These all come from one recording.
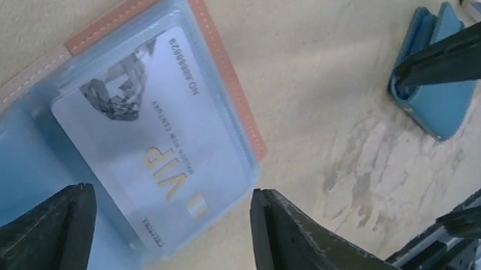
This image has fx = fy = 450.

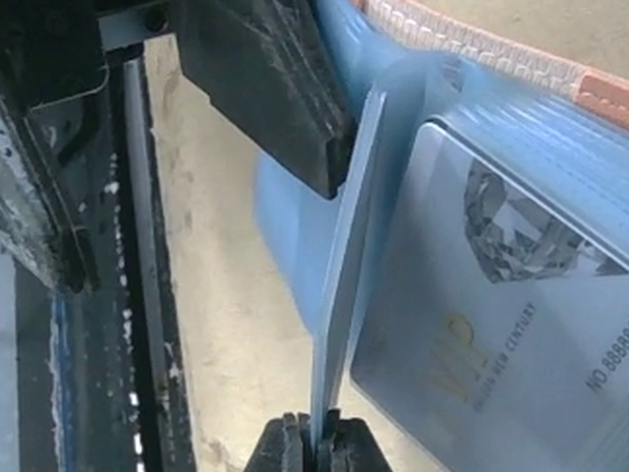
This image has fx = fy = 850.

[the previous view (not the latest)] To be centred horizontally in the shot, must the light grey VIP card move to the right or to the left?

Right.

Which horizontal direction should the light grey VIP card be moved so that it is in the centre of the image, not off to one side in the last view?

Left.

